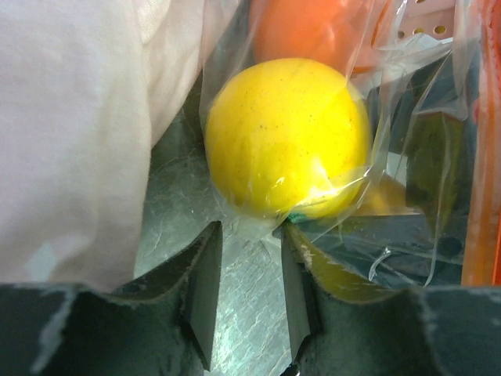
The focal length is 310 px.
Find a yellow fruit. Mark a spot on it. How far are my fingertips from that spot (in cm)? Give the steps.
Where the fingertips would meet: pixel (250, 227), depth ≈ 14.9 cm
Yellow fruit: pixel (287, 131), depth ≈ 12.2 cm
Ahead = object depth − fingertip depth = 12.2 − 14.9 = -2.7 cm
Right of the fingertips ≈ 1.5 cm
Down from the fingertips ≈ -4.2 cm
Distance = √(ahead² + right² + down²) = √((-2.7)² + 1.5² + (-4.2)²) = 5.2 cm
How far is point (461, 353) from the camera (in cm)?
2.9
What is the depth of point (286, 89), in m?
0.12
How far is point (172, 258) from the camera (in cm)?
9.9
